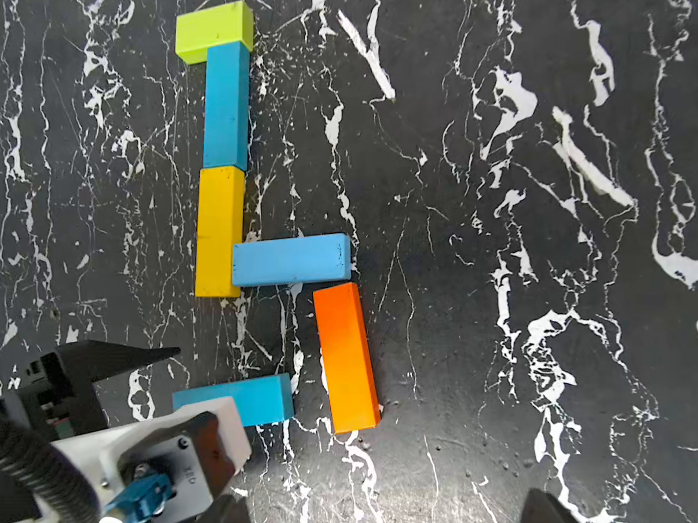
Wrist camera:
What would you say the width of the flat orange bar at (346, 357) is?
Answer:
1.3 inches
